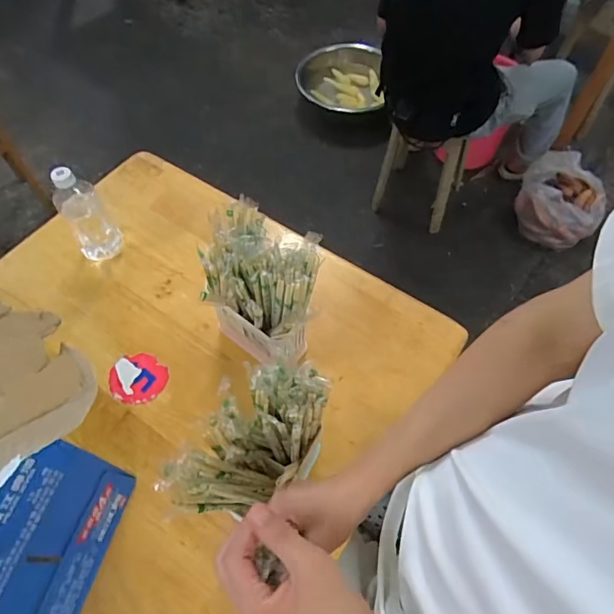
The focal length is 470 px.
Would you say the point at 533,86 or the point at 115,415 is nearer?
the point at 115,415

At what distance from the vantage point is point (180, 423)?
70.2 centimetres

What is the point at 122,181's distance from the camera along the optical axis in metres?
0.94

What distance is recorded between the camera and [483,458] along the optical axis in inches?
14.64

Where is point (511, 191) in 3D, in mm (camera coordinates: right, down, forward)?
(799, -451, 1827)

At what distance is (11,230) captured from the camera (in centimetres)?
191.5

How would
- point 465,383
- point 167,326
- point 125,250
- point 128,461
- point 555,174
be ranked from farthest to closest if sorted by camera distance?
point 555,174
point 125,250
point 167,326
point 128,461
point 465,383

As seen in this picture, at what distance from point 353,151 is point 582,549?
1.73m

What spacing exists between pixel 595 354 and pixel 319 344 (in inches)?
18.44

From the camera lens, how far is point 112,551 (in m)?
0.61

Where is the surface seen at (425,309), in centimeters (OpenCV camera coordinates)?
(20.1, 0.4, 79.4)

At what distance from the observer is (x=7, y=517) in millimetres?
408

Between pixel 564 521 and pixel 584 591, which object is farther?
pixel 564 521

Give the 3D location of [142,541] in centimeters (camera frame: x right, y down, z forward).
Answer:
(-21.8, 31.1, 62.0)

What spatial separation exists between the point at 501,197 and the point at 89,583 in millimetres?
1793

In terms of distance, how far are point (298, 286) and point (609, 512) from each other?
39.4 centimetres

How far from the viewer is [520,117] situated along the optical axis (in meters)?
1.39

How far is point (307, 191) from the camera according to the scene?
5.717 feet

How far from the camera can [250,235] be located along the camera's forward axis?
1.918 ft

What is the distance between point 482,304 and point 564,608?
139.5 centimetres

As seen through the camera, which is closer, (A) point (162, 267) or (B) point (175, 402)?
(B) point (175, 402)

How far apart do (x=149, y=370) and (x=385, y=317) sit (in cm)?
39.4

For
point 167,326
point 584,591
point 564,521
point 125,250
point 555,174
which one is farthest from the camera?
point 555,174
